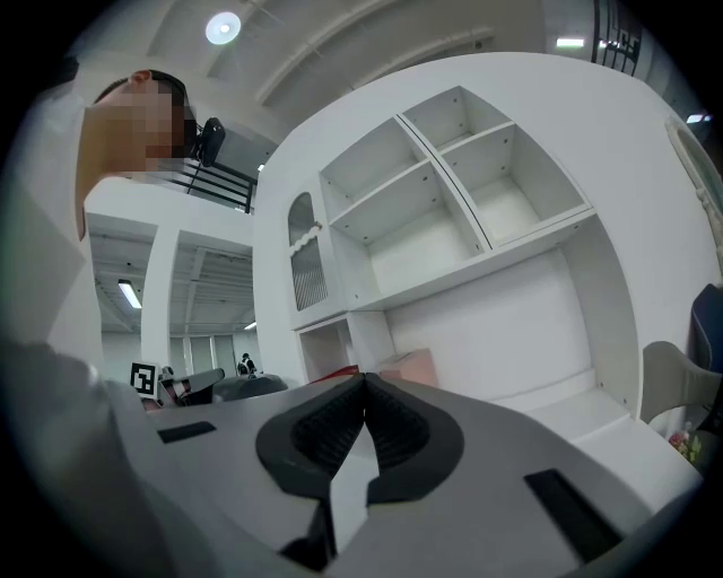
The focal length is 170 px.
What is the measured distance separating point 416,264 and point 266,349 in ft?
4.409

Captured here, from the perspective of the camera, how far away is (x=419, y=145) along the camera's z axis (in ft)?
1.372

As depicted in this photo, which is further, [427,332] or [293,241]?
[293,241]

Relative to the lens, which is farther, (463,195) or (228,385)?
(228,385)

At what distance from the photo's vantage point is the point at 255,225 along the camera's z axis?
1698mm

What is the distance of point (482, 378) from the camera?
1.560ft

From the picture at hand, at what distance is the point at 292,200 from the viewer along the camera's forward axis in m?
0.749

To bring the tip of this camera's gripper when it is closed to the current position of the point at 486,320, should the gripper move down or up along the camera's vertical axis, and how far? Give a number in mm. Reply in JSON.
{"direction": "down", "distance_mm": 47}

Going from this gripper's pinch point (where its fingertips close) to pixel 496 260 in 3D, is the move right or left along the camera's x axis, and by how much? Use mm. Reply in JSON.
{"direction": "right", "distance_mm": 324}

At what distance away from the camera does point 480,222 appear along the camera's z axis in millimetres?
327

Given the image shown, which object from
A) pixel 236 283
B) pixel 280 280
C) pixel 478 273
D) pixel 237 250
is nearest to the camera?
pixel 478 273

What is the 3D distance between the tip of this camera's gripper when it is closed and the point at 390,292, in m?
0.341

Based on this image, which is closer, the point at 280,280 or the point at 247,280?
the point at 280,280

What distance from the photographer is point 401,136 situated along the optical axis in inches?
22.00

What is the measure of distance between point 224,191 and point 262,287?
5.485 ft

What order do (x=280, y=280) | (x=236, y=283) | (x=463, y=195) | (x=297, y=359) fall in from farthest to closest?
(x=236, y=283) → (x=280, y=280) → (x=297, y=359) → (x=463, y=195)

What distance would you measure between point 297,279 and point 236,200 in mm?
2137

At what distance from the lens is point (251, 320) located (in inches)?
185.73

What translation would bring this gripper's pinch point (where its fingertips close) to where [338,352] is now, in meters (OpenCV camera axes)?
(-0.118, 0.243, 0.667)

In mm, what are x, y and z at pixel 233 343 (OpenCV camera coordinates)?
(-5098, 2080, 5504)

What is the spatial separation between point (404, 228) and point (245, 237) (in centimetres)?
180.9

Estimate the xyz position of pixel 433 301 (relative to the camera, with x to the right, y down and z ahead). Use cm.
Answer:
(25.4, 4.4, 60.7)

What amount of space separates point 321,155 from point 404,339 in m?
1.417

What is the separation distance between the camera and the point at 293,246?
26.91 inches

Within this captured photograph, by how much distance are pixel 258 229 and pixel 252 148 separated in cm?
385.2

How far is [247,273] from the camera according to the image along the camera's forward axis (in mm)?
2490

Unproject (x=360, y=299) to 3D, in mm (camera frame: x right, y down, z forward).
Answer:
(-13, 32, 577)
